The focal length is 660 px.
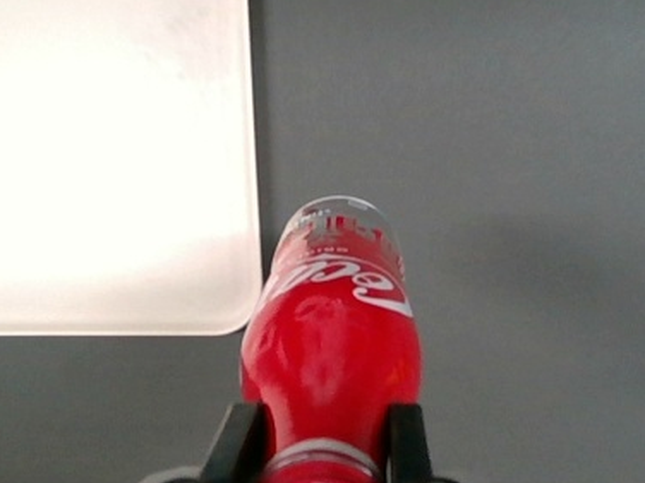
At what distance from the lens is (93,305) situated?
474 millimetres

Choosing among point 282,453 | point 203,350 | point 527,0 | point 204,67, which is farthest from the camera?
point 203,350

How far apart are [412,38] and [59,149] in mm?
250

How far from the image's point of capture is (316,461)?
0.127 meters

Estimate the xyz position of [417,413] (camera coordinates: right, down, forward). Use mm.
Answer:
(21, 37, 143)

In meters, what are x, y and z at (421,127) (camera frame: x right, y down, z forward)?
(0.065, -0.075, 0.431)

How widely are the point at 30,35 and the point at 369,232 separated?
32.9 centimetres

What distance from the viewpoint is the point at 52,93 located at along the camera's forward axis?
0.450 m

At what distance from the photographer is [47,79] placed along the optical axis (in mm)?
449

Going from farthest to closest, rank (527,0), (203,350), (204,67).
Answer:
(203,350) → (204,67) → (527,0)

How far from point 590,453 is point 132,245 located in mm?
351

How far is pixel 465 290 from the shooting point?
1.466 feet

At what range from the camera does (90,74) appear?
445 millimetres

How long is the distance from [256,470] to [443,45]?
0.339 meters

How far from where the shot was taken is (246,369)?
0.172m

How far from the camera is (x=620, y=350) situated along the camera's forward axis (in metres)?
0.443

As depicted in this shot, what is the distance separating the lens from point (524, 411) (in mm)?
458

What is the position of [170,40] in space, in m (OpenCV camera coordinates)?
(-0.100, -0.133, 0.436)

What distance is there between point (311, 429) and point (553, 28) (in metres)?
0.356

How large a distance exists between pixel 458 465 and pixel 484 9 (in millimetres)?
313

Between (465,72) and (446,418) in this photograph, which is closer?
(465,72)

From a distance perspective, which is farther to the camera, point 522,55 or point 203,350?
point 203,350

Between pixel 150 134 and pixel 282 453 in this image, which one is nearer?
pixel 282 453
